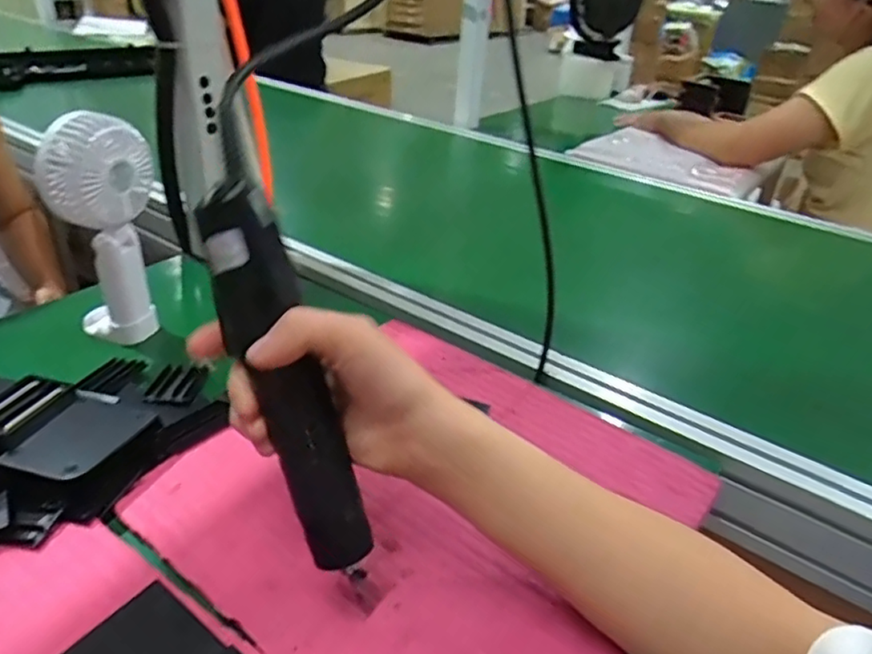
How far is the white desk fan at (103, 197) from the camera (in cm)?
52.0
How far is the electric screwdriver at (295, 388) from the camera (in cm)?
31.5
